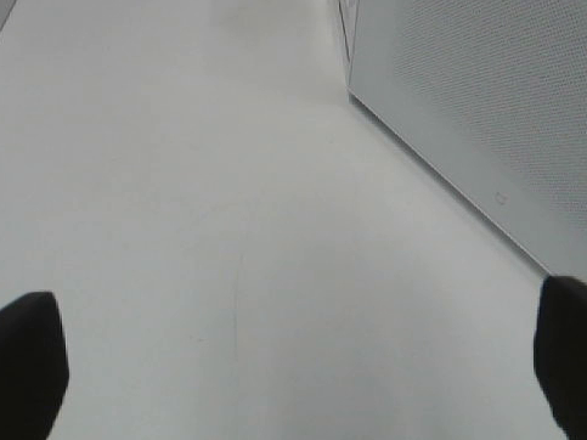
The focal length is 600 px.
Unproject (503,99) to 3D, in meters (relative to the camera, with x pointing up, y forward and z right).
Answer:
(0.077, 0.380, 0.134)

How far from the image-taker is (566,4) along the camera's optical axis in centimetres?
31.0

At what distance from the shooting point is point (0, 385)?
10.0cm

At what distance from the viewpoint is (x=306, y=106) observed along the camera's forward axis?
533mm

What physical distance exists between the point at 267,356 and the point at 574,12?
0.870 ft

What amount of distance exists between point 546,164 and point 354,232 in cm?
14.1

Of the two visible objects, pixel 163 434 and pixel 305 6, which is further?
pixel 305 6

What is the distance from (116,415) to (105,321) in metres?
0.062

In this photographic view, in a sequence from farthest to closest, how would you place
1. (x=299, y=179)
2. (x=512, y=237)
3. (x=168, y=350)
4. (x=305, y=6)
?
(x=305, y=6)
(x=299, y=179)
(x=512, y=237)
(x=168, y=350)

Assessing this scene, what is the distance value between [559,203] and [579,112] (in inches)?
2.67

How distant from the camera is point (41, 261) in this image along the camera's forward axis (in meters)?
0.427

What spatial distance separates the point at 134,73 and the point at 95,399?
0.310 meters

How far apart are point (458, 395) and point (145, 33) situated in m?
0.447

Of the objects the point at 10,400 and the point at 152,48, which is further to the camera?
the point at 152,48

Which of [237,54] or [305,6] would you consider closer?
[237,54]

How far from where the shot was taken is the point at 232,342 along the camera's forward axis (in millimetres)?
392

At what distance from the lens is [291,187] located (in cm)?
47.3

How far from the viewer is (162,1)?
0.634 m

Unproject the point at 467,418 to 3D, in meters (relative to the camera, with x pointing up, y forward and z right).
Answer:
(-0.115, 0.365, 0.101)

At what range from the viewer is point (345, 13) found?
57.3 centimetres

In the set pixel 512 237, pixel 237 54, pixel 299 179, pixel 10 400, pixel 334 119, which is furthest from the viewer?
pixel 237 54

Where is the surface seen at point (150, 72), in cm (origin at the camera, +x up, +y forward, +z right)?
(14.0, 56.0, -13.6)

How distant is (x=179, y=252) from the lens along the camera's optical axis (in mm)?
434
